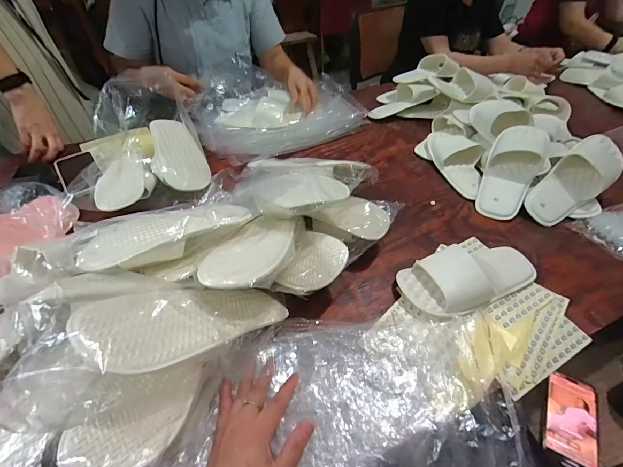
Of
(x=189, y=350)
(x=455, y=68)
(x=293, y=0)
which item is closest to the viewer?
(x=189, y=350)

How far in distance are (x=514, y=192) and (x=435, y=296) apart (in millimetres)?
321

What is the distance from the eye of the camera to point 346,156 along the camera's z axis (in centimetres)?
78.0

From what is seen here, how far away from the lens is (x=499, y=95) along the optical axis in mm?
901

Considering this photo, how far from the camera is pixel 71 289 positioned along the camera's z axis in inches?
13.71

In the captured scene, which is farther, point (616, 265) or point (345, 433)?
point (616, 265)

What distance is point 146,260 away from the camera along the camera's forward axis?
41.5 cm

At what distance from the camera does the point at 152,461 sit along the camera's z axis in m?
0.269

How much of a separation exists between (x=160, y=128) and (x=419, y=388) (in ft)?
2.444

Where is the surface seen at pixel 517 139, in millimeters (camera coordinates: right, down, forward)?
(434, -198, 662)

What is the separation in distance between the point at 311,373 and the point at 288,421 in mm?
61

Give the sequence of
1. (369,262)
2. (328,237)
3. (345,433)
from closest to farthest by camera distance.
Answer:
1. (345,433)
2. (328,237)
3. (369,262)

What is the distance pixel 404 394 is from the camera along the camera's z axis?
0.388m

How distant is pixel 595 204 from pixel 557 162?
4.34 inches

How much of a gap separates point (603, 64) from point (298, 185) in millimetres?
1339

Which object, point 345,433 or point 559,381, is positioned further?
point 559,381

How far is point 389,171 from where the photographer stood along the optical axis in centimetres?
74.4

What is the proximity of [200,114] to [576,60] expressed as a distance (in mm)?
1464

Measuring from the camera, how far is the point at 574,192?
24.97 inches

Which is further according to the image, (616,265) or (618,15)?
(618,15)

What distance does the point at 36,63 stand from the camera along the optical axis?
2.820 ft

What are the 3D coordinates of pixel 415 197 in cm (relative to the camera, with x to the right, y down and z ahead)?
(22.5, -7.7, 67.7)

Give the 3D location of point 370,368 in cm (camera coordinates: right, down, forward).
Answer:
(7.8, 17.8, 41.5)
